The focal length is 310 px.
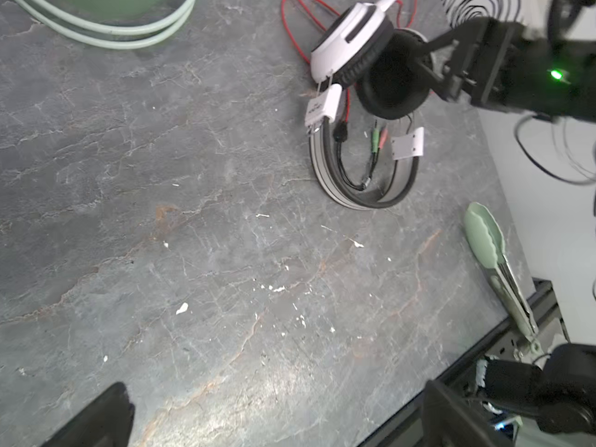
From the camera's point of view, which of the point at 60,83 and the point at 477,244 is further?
the point at 477,244

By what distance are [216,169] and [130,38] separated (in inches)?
5.43

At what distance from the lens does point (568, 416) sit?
0.351m

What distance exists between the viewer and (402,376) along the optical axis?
390mm

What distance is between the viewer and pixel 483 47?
287 mm

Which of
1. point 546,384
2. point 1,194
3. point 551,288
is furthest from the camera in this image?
point 551,288

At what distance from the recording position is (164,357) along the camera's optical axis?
0.818 ft

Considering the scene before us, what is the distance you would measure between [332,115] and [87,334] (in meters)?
0.289

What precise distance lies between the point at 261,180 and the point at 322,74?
0.135m

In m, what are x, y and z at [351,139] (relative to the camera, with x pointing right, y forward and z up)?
(0.071, 0.423, 0.107)

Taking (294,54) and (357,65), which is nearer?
(357,65)

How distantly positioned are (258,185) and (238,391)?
7.38 inches

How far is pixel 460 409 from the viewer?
0.079 meters

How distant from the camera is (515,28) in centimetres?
27.2

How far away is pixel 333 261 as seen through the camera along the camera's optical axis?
0.366 meters

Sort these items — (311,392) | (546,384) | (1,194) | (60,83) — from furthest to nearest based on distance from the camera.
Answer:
1. (546,384)
2. (311,392)
3. (60,83)
4. (1,194)

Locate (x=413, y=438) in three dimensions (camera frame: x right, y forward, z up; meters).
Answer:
(0.135, 0.380, -0.239)

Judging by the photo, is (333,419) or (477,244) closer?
(333,419)

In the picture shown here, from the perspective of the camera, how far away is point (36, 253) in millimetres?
215

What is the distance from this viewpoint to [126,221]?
0.826ft

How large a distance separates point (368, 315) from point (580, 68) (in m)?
0.284

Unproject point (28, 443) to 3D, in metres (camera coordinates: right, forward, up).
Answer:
(-0.180, 0.195, -0.137)

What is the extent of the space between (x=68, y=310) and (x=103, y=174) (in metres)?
0.104
